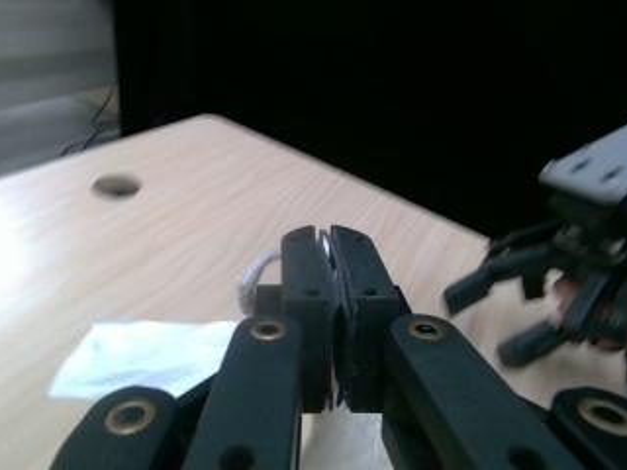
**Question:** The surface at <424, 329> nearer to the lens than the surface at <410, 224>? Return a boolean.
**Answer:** true

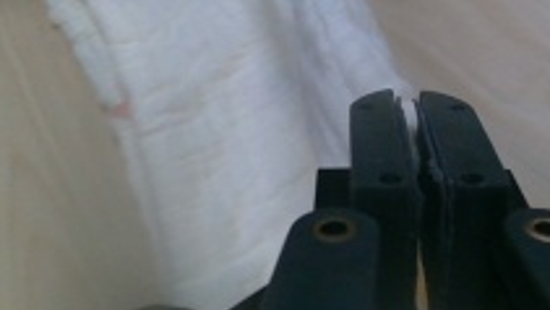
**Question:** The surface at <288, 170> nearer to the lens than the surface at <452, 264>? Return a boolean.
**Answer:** false

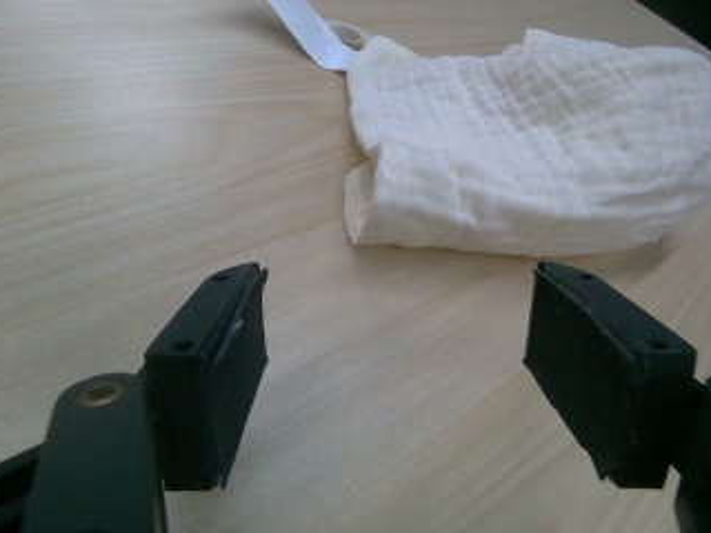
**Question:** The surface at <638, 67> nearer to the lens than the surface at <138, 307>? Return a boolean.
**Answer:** false

